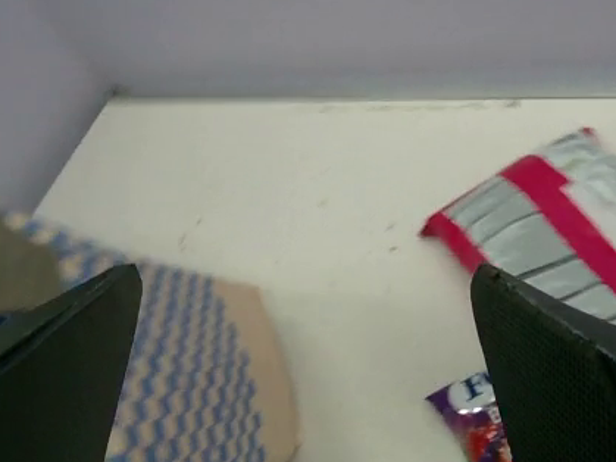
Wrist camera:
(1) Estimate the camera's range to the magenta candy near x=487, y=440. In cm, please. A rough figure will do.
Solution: 42 cm
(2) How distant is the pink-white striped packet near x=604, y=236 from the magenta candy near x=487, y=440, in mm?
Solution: 177 mm
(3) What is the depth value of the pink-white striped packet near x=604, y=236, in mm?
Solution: 440 mm
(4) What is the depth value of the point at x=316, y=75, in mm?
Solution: 776 mm
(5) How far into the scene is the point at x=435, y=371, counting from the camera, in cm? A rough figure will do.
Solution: 51 cm
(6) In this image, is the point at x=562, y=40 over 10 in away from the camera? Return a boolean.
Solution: true
